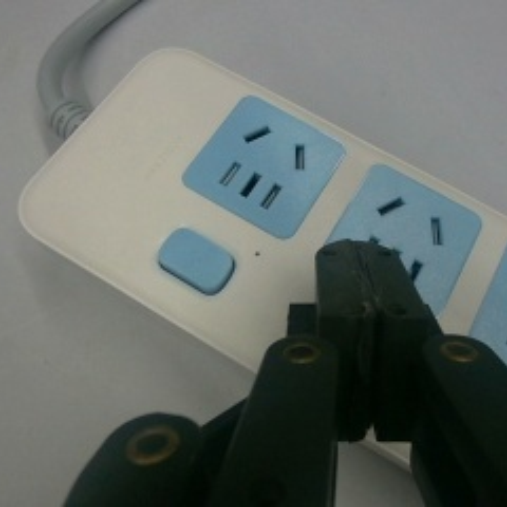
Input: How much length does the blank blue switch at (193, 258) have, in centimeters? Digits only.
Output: 1.9
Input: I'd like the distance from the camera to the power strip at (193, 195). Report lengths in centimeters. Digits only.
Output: 12.0
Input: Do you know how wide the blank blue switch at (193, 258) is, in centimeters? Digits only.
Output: 1.1
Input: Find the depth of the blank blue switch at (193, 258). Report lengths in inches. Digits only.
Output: 4.5
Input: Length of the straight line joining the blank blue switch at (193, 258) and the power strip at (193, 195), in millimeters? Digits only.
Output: 18
